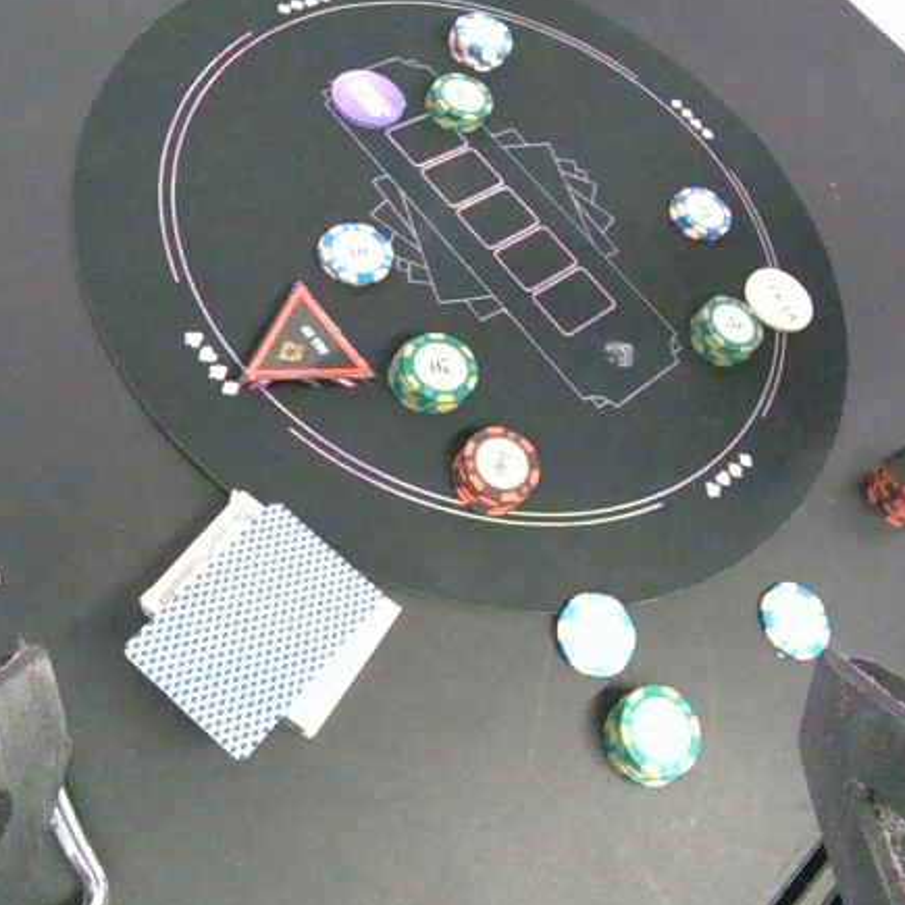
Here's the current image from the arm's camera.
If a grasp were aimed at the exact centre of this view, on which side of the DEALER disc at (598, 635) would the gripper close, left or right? left
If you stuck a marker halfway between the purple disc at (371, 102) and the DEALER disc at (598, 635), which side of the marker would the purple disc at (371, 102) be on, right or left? left
